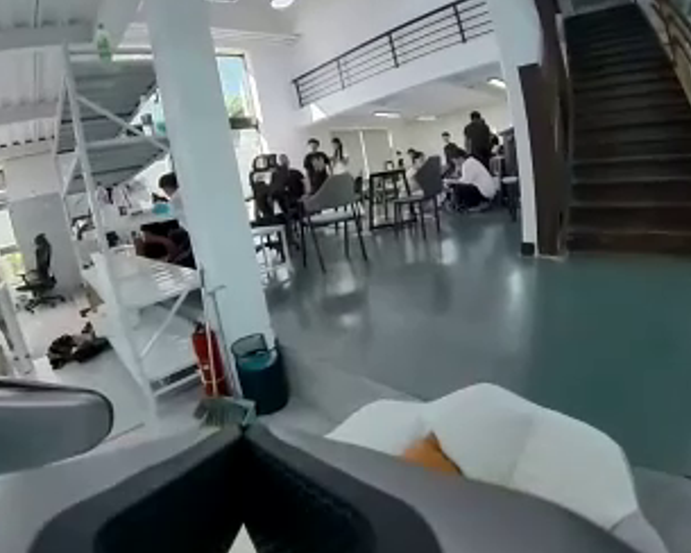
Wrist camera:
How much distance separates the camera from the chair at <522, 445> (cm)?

Roughly 60.6 centimetres.

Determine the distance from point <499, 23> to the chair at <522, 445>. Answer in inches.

Roughly 105.6 inches.

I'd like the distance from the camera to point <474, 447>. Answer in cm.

Roughly 65.4 centimetres.

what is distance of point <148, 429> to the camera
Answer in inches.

Roughly 56.5 inches.

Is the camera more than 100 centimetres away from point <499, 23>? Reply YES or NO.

YES.

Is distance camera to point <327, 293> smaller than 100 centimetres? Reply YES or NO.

NO.

